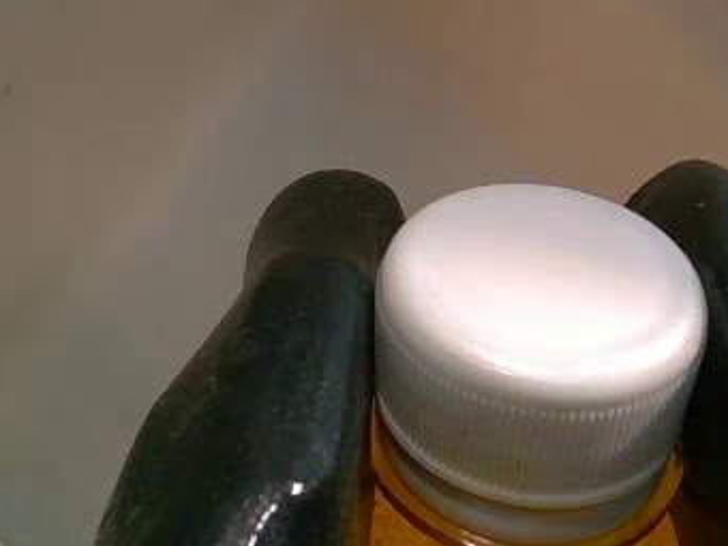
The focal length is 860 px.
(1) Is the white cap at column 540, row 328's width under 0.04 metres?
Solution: Yep
